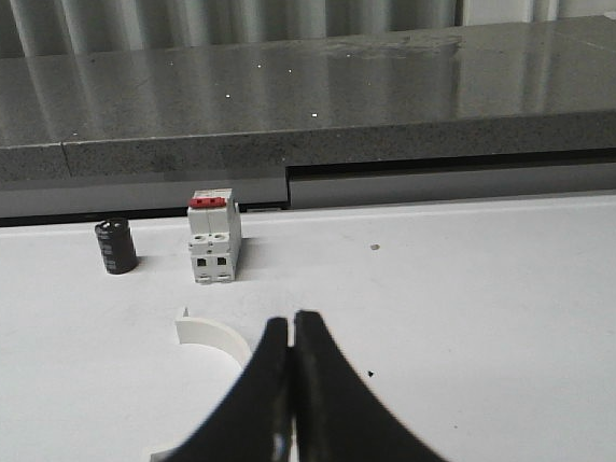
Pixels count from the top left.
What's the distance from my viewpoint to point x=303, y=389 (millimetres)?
It's roughly 89 millimetres from the lens.

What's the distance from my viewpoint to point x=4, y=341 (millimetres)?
It's roughly 424 millimetres from the lens.

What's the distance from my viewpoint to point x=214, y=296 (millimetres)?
It's roughly 458 millimetres from the lens.

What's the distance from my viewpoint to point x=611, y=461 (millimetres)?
It's roughly 300 millimetres from the lens.

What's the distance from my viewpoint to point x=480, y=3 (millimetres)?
It's roughly 1030 millimetres from the lens.

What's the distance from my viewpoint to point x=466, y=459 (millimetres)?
It's roughly 307 millimetres from the lens.

